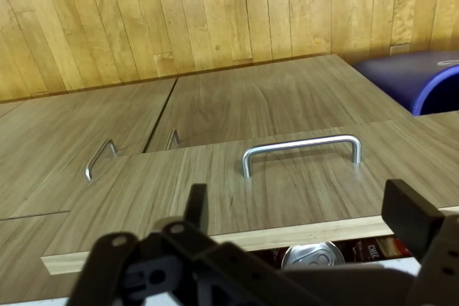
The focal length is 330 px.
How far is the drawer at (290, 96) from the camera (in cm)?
66.9
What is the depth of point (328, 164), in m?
0.27
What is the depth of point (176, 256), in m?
0.11
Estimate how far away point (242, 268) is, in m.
0.09
